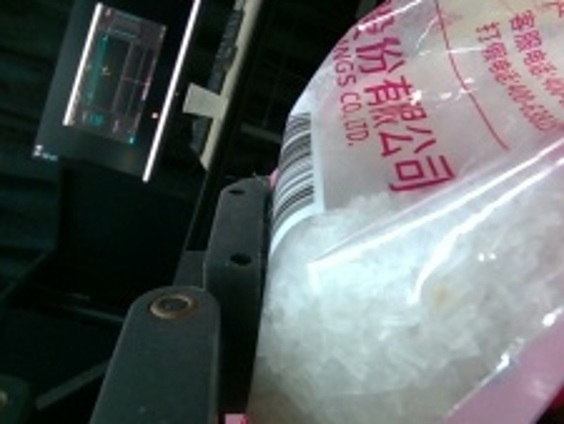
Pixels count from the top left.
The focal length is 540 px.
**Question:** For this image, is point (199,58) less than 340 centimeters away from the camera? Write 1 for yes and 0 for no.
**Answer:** 1

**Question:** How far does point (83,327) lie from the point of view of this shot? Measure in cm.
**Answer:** Roughly 143.4 centimeters.

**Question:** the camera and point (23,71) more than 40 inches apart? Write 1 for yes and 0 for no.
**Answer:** 1

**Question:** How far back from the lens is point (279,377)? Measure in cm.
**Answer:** About 7.7 centimeters.

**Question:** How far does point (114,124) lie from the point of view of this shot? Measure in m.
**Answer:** About 1.515 meters.

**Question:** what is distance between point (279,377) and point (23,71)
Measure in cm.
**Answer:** I'd say 199.6 centimeters.

